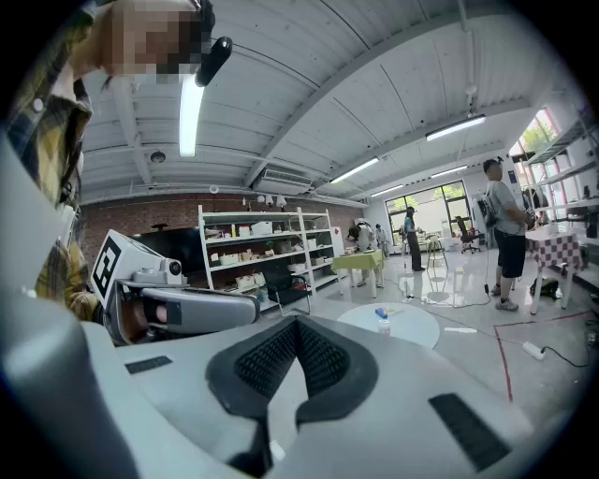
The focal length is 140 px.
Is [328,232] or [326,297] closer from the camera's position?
[326,297]

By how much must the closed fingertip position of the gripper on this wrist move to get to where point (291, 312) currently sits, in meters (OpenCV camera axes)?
(-0.126, 1.093, 2.166)

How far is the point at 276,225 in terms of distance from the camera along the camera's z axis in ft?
10.853

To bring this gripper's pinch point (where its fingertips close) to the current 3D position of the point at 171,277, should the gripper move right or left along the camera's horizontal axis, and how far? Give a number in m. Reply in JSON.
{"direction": "left", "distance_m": 0.141}

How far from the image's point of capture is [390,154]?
2694 millimetres

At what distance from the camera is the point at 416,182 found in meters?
4.384

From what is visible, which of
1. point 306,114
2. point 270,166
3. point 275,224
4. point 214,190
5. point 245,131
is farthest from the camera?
point 275,224

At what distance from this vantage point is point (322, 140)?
219.5 cm

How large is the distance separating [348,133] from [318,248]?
2.472 m

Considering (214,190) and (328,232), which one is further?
(328,232)

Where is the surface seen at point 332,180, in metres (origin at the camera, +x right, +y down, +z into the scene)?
(0.775, -1.529, 3.064)

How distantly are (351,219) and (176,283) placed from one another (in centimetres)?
594.2

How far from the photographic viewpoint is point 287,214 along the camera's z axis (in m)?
2.894

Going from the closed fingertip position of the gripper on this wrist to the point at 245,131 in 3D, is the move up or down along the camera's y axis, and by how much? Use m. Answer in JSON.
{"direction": "up", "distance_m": 1.748}

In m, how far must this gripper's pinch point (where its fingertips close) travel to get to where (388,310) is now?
0.775

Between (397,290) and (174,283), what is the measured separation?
295.9 centimetres

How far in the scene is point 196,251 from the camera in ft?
6.227

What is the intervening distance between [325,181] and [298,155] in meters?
1.233

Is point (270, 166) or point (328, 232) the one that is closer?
point (270, 166)

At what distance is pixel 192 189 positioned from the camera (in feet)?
7.247

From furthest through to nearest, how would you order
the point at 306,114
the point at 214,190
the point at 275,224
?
the point at 275,224
the point at 214,190
the point at 306,114

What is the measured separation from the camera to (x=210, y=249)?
2.333 metres

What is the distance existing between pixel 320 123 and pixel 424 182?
5117 millimetres

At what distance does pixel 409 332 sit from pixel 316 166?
341.3 centimetres

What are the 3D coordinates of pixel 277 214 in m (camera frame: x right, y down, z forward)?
(-0.434, -0.615, 2.743)

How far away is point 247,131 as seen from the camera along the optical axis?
1687mm

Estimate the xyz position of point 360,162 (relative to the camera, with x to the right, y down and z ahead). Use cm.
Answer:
(139.3, -189.6, 278.6)
